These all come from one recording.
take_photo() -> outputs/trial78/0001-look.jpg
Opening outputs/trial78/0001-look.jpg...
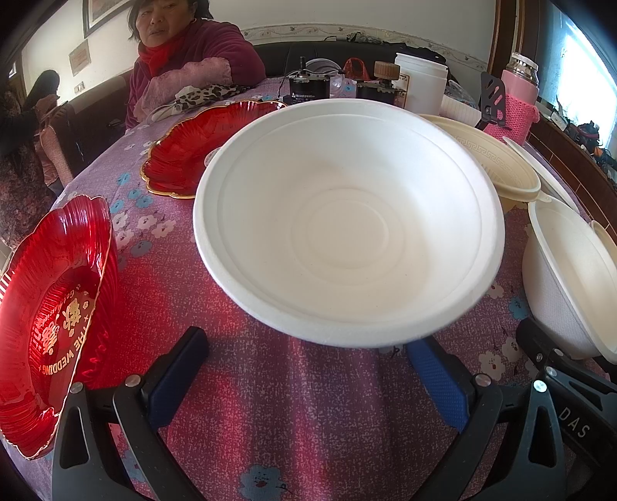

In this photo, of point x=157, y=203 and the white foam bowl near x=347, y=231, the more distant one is point x=157, y=203.
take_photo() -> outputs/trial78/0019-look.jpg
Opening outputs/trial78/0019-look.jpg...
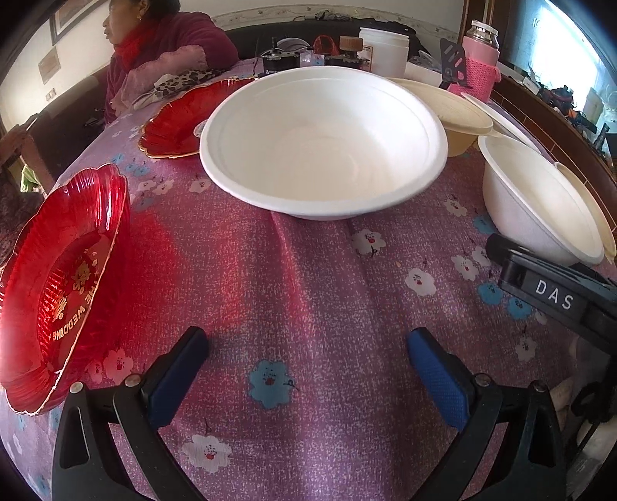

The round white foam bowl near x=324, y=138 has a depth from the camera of 0.180 m.
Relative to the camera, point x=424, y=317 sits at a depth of 0.125 m.
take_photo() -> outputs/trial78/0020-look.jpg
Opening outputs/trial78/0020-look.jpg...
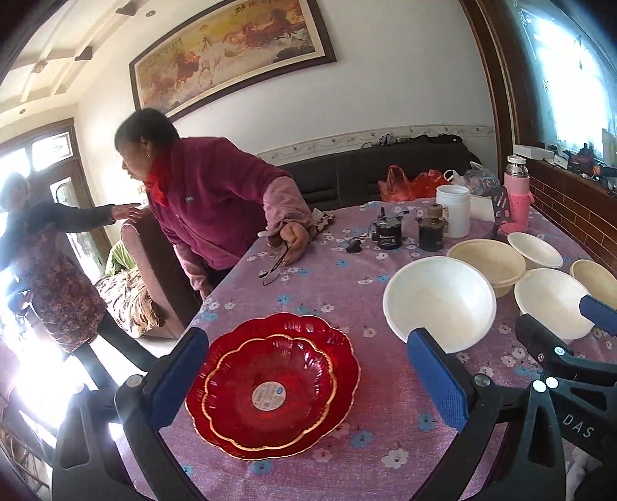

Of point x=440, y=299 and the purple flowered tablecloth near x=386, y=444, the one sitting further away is point x=440, y=299.
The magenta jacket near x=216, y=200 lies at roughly 0.662 m from the camera.
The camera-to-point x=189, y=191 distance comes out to 0.635 m.
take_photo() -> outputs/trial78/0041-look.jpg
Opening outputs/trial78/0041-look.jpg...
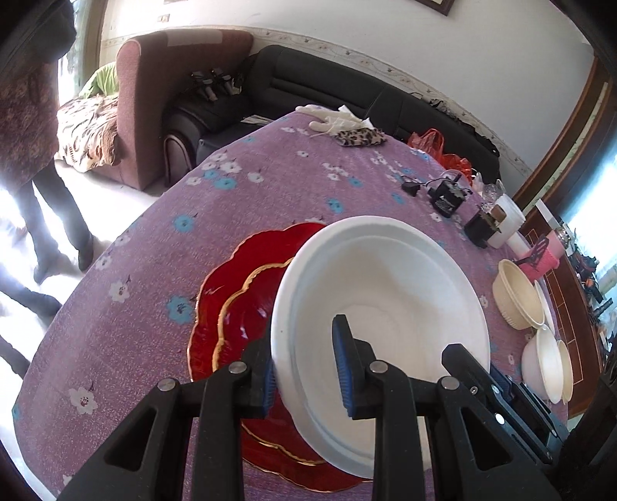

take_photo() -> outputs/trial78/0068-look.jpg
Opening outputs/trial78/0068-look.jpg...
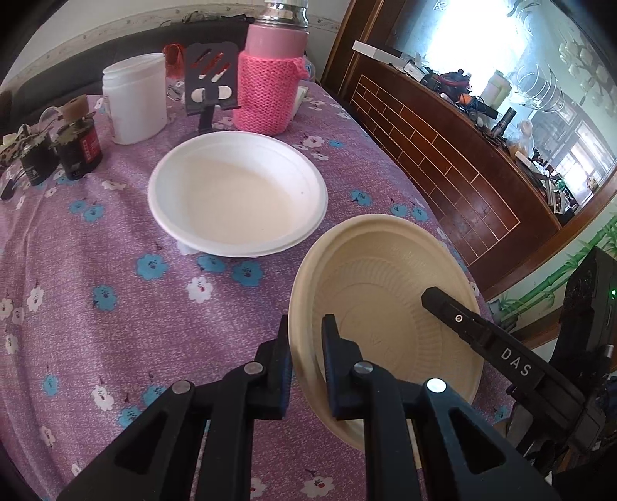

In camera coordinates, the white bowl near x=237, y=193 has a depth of 0.195 m.
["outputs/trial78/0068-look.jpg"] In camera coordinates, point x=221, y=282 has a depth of 0.159 m.
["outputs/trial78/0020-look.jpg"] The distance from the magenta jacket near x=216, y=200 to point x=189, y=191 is 0.093 m.
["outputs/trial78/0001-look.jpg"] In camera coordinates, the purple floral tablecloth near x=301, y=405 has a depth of 0.099 m.
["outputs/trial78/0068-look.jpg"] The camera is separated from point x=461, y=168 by 0.623 m.
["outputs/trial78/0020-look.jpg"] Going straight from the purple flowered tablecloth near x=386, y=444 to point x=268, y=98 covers 1.956 m.
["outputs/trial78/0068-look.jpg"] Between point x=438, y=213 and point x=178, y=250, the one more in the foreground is point x=178, y=250.
